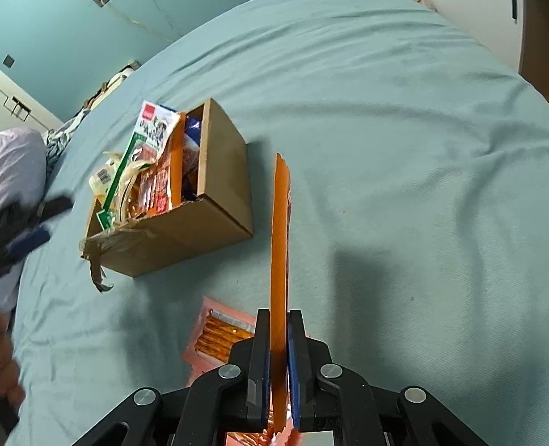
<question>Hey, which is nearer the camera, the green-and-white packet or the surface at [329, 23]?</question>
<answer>the green-and-white packet</answer>
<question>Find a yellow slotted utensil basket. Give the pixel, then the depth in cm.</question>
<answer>I can't see the yellow slotted utensil basket here.</answer>
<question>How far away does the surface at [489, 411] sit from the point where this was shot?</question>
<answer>approx. 10.7 centimeters</answer>
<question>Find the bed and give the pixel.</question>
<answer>[434, 167]</answer>
